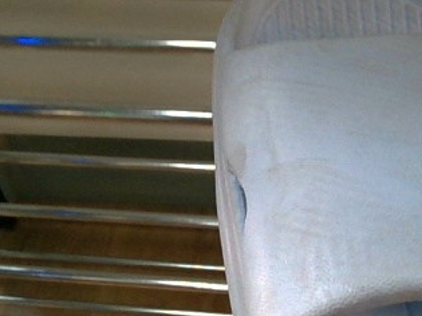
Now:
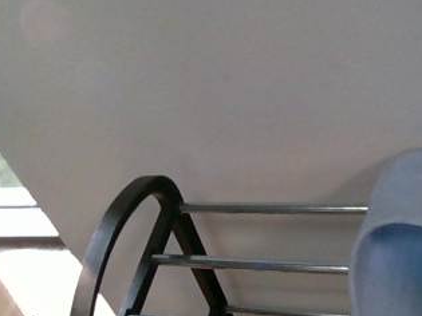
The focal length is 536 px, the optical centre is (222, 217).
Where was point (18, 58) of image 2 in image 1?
out of view
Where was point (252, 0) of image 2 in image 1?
out of view
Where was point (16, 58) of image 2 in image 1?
out of view
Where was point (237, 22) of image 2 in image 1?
out of view
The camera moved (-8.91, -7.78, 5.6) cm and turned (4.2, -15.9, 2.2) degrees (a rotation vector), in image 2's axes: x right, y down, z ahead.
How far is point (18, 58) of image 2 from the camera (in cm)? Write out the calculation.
Same point in image 1: out of view, so can't triangulate
Depth ≈ 44.8 cm
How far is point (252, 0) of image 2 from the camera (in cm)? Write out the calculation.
Same point in image 1: out of view, so can't triangulate
Depth ≈ 35.4 cm
